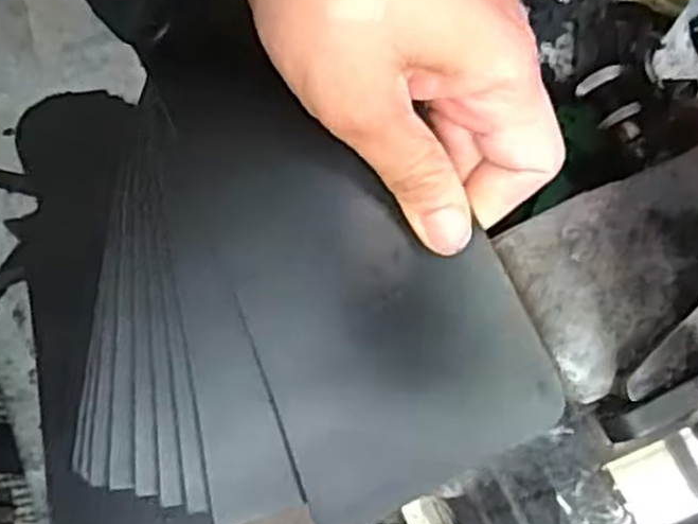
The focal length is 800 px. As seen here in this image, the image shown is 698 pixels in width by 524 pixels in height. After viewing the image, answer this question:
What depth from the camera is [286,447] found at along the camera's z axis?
0.23 m

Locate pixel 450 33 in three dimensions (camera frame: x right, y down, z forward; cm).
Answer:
(2.6, -5.9, 20.9)

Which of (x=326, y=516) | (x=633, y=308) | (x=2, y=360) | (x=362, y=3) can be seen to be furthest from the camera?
(x=2, y=360)

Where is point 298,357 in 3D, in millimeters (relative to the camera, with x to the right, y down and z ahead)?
(-15, 28, 232)

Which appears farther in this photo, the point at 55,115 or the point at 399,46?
the point at 55,115

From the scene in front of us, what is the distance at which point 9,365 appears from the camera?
382 mm

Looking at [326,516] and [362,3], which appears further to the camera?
[326,516]

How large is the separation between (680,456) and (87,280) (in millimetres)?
271

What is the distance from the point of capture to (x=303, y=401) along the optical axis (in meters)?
0.23

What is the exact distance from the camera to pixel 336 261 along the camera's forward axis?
0.777 feet

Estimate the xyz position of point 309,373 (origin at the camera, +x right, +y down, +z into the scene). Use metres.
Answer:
(-0.011, 0.032, 0.232)

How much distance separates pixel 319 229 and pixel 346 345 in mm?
35

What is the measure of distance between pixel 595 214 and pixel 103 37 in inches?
10.98

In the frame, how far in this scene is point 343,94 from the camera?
0.696ft

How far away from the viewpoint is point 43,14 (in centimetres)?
41.7

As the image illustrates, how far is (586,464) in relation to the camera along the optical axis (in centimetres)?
24.5

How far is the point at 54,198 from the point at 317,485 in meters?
0.24

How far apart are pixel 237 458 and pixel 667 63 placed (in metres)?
0.29

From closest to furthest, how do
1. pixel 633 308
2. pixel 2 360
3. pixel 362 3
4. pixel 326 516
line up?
pixel 362 3 < pixel 326 516 < pixel 633 308 < pixel 2 360

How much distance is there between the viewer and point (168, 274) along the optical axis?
0.23m

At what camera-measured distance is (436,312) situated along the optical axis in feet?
0.80

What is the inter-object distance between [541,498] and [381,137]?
0.400 feet

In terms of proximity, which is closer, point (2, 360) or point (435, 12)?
point (435, 12)
